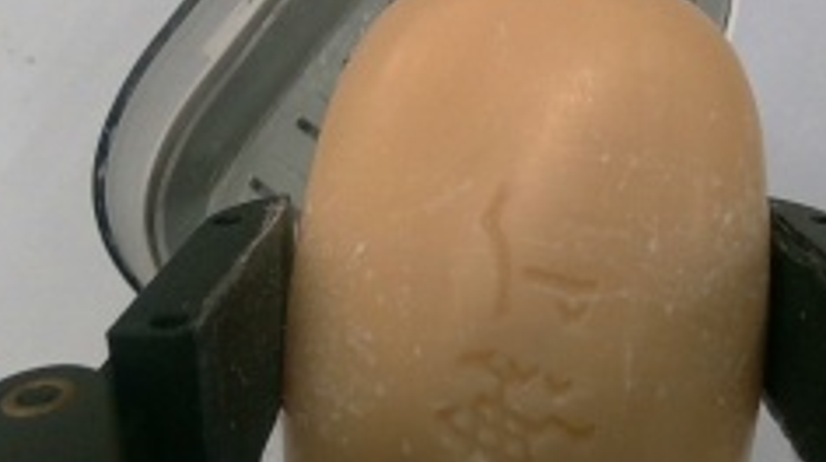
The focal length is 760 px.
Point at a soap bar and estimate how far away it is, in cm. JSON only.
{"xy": [526, 295], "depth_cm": 8.0}
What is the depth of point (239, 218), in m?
0.097
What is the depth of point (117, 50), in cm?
19.3
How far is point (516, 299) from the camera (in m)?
0.080
